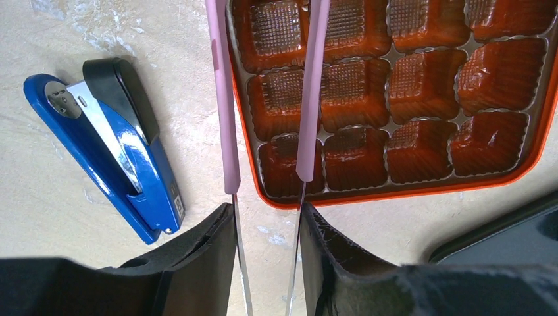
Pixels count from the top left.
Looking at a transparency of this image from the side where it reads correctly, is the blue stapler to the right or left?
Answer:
left
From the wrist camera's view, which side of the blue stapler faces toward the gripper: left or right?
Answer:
right
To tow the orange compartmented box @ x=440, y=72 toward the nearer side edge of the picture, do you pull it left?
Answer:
no
